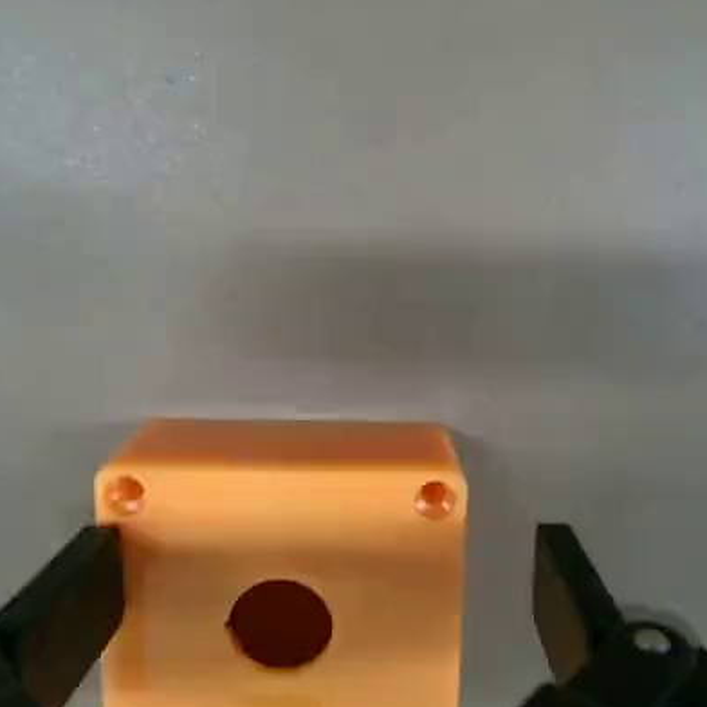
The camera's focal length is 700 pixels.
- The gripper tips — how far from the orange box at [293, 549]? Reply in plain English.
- 1.4 cm in a straight line.
